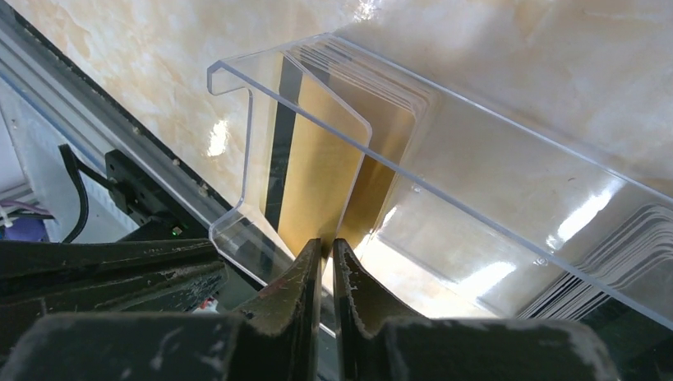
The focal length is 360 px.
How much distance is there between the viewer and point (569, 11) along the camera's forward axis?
0.106 meters

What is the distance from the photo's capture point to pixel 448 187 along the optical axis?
0.157 meters

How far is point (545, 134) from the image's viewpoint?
0.414ft

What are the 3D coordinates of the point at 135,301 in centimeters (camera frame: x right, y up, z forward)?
(-4.9, -2.7, 8.6)

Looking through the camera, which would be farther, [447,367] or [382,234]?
[382,234]

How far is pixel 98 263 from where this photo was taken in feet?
0.281

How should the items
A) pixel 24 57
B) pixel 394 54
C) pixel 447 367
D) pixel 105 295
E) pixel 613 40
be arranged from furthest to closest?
pixel 24 57
pixel 394 54
pixel 613 40
pixel 105 295
pixel 447 367

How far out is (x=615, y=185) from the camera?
0.398 feet

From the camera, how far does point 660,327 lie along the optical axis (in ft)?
0.421

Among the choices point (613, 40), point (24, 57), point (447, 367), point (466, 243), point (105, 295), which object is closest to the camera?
point (447, 367)

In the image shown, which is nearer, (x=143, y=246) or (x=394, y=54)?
(x=143, y=246)

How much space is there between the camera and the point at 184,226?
0.300m

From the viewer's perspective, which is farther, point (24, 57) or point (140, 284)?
point (24, 57)

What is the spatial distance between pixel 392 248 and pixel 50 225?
2.006 ft

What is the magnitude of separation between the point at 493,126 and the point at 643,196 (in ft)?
0.177

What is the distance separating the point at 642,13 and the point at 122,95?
302 millimetres

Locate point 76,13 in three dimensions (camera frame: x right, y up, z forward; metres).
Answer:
(-0.183, 0.124, 0.249)

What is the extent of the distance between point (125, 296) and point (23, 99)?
0.407 metres

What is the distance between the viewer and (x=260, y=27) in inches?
6.70

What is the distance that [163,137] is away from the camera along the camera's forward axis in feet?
0.872

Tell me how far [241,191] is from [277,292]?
16.7cm

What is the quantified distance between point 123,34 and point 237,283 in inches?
7.90

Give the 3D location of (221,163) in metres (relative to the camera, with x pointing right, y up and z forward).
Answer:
(-0.078, 0.018, 0.242)
